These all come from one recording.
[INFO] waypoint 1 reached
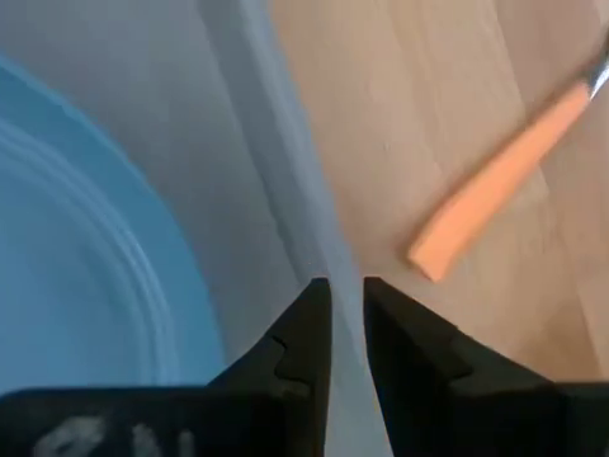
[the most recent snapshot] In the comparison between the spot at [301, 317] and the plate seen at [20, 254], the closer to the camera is the spot at [301, 317].
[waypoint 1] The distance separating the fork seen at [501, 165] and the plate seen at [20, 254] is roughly 21.1 cm.
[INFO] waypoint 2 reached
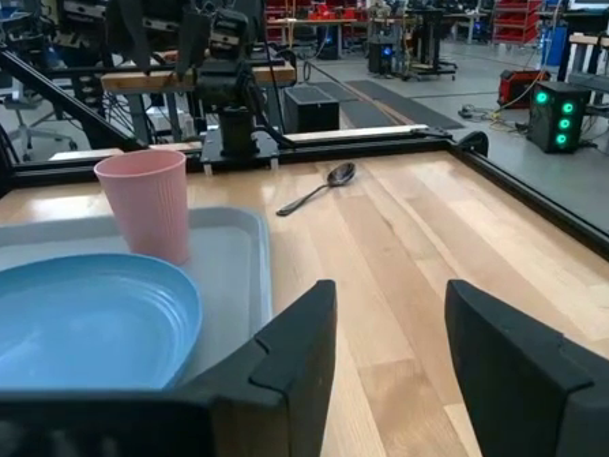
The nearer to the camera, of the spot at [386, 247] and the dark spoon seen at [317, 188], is the spot at [386, 247].
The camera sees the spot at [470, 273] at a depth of 42.5 cm.
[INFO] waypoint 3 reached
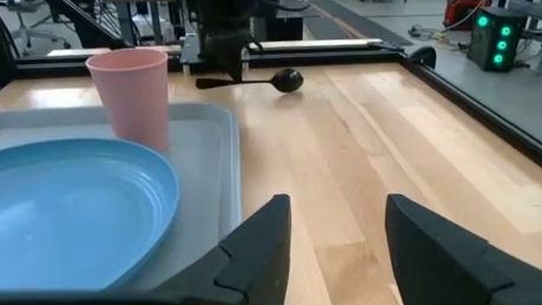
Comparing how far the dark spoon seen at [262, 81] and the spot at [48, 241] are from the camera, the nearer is the spot at [48, 241].
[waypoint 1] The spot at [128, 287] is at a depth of 16.9 cm.
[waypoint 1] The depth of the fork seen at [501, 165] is 18.6 cm.
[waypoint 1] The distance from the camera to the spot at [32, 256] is 16.4 cm.
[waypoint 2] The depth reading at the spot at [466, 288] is 9.8 cm.
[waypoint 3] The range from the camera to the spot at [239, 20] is 52.4 cm.
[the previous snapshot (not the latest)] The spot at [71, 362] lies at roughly 34.3 cm from the camera.
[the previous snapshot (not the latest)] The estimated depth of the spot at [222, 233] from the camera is 53.0 cm.
